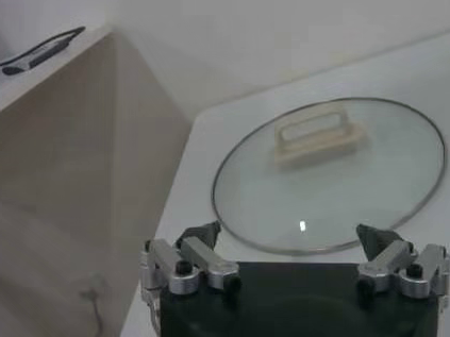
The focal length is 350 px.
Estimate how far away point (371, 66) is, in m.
0.587
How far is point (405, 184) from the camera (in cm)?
35.2
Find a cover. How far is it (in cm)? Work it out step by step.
Pixel: (330, 170)
Edges: (211, 203), (443, 149)
Size in pixels = √((443 - 211)² + (203 - 149)²) = 238 px
Physical size ≈ 26.9 cm
Depth = focal length × physical size / size in pixels = 350 × 26.9 / 238 = 39.6 cm
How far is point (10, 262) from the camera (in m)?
0.843
